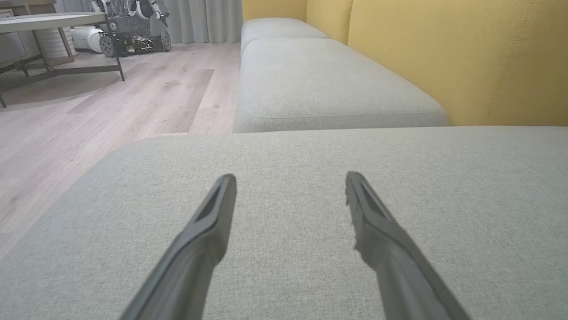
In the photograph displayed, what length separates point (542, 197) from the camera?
32.3cm

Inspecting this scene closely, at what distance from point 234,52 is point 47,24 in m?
1.704

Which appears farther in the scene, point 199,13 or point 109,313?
point 199,13

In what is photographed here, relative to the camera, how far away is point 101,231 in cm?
30.3

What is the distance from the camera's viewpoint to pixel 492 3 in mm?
622

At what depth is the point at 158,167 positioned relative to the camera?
40.9 centimetres

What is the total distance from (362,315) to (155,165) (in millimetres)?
343

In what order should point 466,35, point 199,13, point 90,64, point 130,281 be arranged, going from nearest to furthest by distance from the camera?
1. point 130,281
2. point 466,35
3. point 90,64
4. point 199,13

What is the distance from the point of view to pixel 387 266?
7.2cm

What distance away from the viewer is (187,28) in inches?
134.83

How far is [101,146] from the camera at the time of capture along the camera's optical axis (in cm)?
121.4

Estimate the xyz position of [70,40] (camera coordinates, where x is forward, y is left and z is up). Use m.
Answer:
(2.768, 2.182, 1.225)

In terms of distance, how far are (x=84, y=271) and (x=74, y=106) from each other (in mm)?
1765

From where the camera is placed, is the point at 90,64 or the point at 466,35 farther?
the point at 90,64

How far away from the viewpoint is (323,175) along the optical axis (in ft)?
1.209

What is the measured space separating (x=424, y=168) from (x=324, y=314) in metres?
0.252

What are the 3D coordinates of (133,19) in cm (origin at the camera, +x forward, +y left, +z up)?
(287.9, 158.1, 148.7)

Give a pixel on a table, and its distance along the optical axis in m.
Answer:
[32,24], 1.536 m
